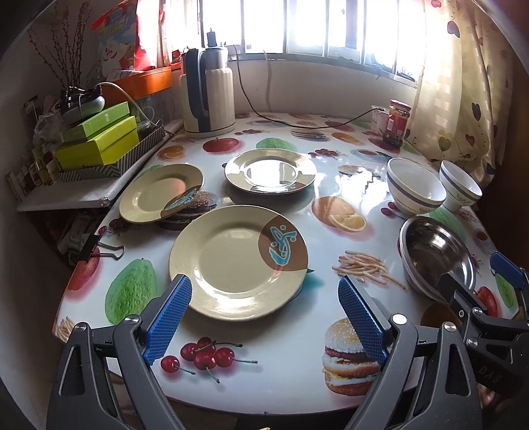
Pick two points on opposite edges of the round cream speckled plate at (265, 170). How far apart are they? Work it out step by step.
True size ≈ 14.8 cm
Edge pixels: (225, 169), (316, 172)
Size in pixels = sqrt((316 - 225)^2 + (172 - 169)^2) = 91 px
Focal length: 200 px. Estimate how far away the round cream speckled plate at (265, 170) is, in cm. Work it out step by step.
Depth = focal length * true size / size in pixels = 200 * 14.8 / 91 = 32.5 cm
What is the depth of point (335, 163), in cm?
37.5
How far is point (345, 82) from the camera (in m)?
0.55
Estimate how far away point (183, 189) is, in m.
0.30
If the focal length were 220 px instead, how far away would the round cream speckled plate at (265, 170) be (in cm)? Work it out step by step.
Depth = focal length * true size / size in pixels = 220 * 14.8 / 91 = 35.8 cm
